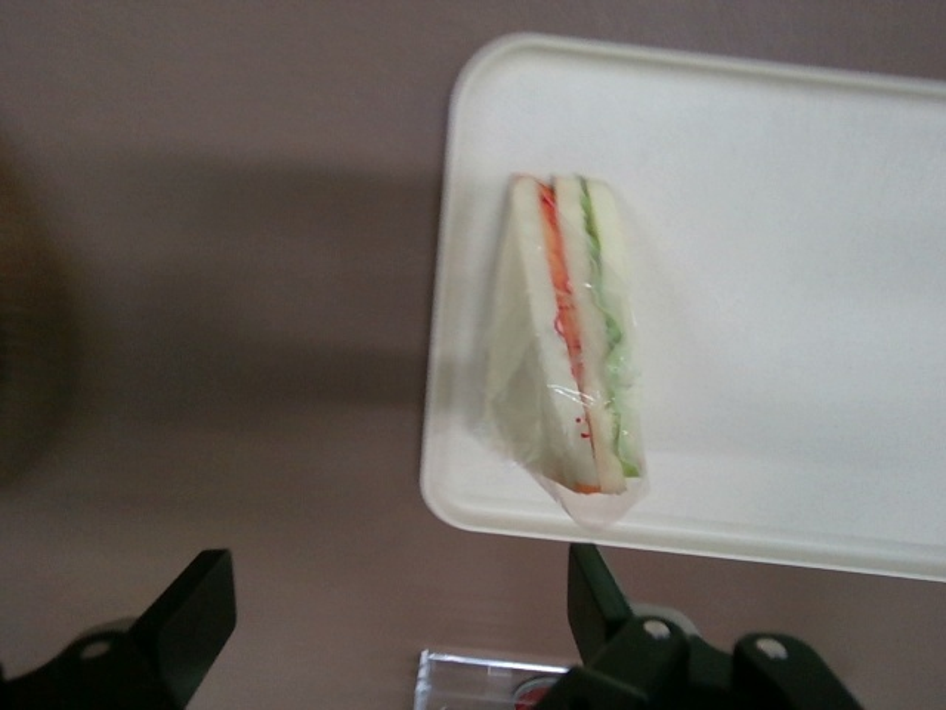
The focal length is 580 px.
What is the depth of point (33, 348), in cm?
32.9
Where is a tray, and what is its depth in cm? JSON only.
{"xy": [779, 191], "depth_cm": 27.9}
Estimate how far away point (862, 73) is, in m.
0.259
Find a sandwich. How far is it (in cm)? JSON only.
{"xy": [559, 370], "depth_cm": 24.6}
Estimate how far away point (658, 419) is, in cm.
32.9
